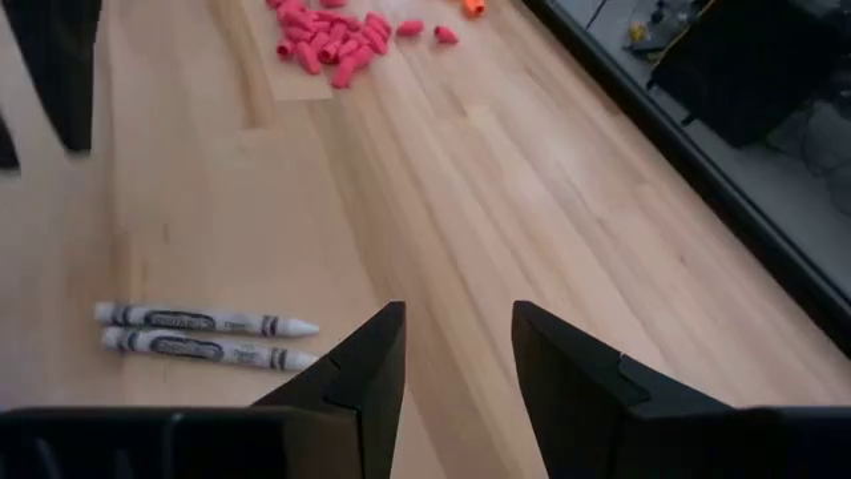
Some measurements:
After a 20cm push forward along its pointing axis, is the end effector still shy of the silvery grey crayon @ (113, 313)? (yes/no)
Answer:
No.
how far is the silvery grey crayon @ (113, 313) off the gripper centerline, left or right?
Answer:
14.3cm to the left.
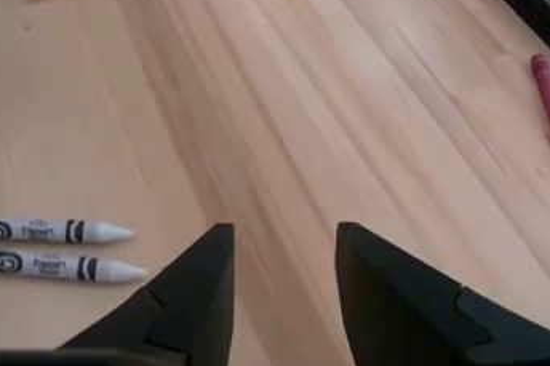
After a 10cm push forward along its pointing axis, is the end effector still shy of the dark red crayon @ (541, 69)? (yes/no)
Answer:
Yes.
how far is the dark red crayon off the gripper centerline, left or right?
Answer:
17.7cm to the right.
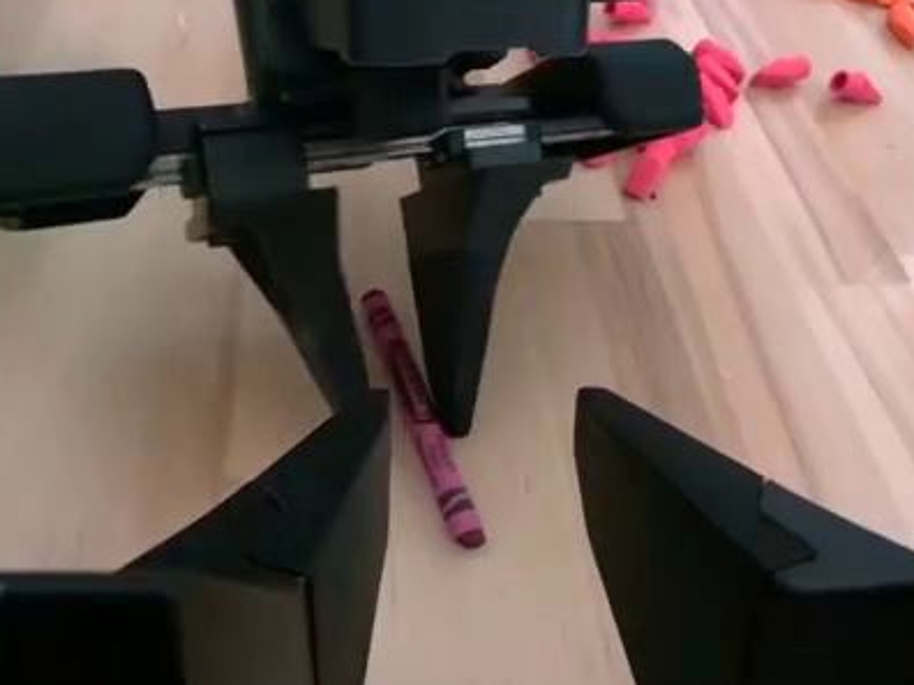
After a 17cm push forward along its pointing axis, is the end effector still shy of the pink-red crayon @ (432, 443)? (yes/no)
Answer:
No.
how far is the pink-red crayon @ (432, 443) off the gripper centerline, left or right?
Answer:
0.8cm to the left.
